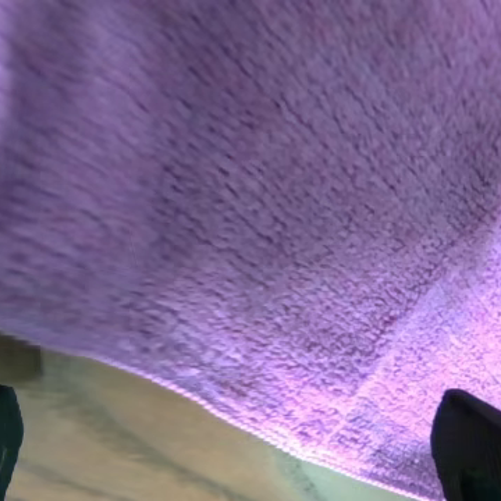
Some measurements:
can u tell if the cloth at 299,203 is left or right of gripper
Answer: right
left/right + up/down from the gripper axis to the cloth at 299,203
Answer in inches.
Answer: 0.8in right, then 1.3in up
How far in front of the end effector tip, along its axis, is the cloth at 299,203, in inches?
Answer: 1.4in
